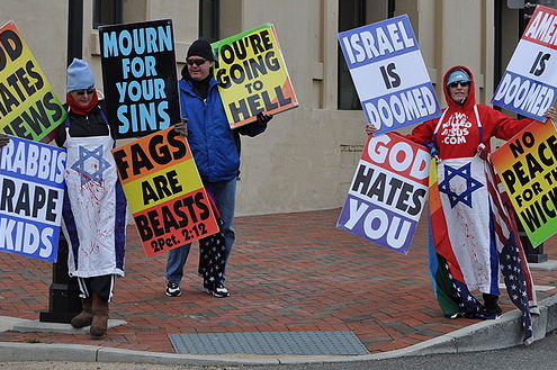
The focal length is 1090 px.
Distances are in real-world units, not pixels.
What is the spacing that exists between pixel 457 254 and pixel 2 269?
4.31 metres

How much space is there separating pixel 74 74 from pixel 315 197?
30.9 ft

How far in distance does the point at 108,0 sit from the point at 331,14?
13.4 ft

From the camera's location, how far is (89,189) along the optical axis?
712cm

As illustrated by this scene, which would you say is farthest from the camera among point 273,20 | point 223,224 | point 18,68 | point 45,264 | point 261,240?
point 273,20

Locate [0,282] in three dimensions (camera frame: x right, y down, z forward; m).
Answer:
(-2.36, 0.83, 9.30)

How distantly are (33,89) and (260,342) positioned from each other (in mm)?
2251

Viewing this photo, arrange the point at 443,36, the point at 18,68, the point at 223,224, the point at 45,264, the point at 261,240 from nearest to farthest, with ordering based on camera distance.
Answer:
the point at 18,68
the point at 223,224
the point at 45,264
the point at 261,240
the point at 443,36

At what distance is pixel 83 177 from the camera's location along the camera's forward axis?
7.12m

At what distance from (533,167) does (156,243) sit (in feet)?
9.62

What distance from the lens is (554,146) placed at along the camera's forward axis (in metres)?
8.42

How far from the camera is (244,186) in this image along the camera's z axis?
48.8 feet

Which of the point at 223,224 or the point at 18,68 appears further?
the point at 223,224

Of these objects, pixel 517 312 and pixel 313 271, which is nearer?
pixel 517 312

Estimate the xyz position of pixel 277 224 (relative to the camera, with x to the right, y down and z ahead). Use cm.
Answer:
(-1, 51, 1414)

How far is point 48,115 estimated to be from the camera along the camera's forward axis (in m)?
7.28

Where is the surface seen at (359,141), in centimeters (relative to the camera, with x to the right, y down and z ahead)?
(127, -69, 1711)

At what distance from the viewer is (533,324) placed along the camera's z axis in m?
8.00

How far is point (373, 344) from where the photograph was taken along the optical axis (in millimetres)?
7320

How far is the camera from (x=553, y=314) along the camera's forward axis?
8450 mm

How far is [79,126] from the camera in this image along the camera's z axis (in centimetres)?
717

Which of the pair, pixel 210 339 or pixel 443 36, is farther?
pixel 443 36

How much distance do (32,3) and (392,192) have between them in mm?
5696
